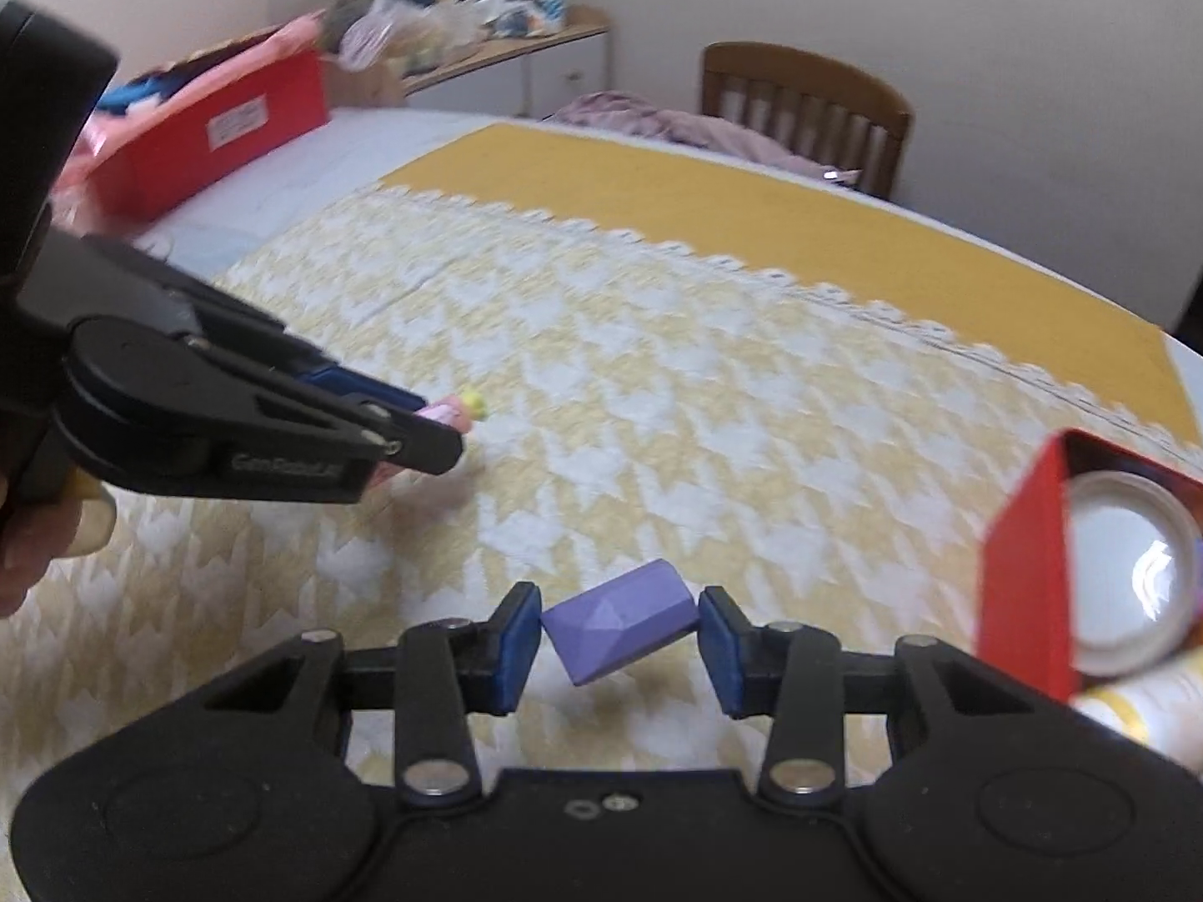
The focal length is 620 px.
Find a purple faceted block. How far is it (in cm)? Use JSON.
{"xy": [617, 622], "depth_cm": 13.8}
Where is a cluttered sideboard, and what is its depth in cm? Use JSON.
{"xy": [488, 51], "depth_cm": 80.8}
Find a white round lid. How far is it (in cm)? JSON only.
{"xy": [1131, 577], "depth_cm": 16.0}
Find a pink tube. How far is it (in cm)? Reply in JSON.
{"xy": [450, 409], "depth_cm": 22.0}
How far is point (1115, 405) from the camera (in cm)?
30.2
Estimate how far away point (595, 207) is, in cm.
42.6
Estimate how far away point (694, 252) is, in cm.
38.5
